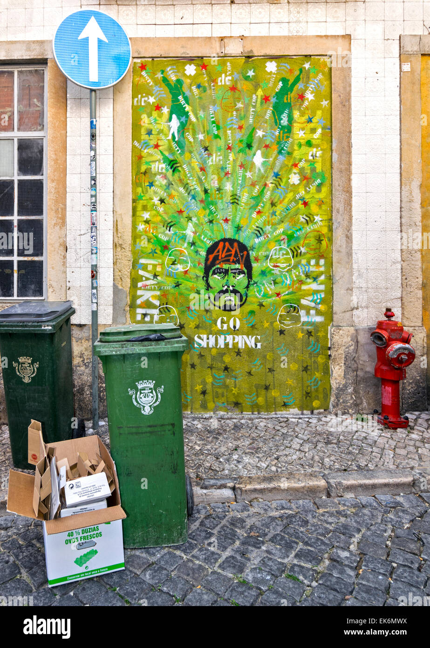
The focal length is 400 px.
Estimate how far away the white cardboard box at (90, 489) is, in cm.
240.8
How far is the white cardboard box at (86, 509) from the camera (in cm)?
238.5
